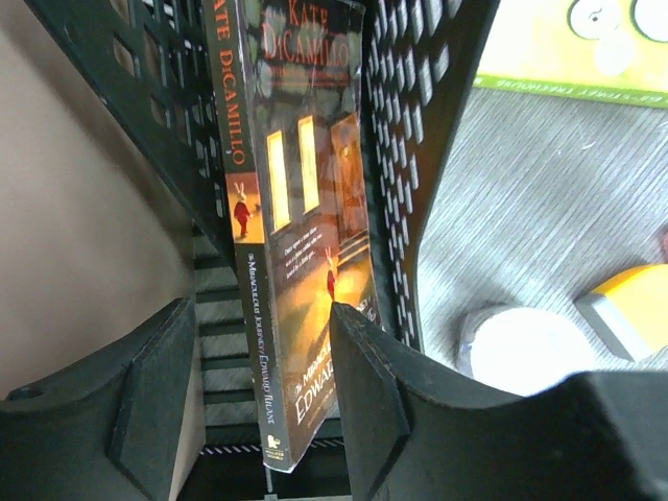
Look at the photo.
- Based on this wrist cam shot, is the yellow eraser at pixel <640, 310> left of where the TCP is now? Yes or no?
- No
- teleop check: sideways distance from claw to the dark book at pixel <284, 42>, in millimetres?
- Right 10 millimetres
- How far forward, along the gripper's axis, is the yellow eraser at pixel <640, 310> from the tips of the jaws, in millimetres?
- 60 millimetres
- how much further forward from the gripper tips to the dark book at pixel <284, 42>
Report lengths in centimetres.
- 9.0 centimetres
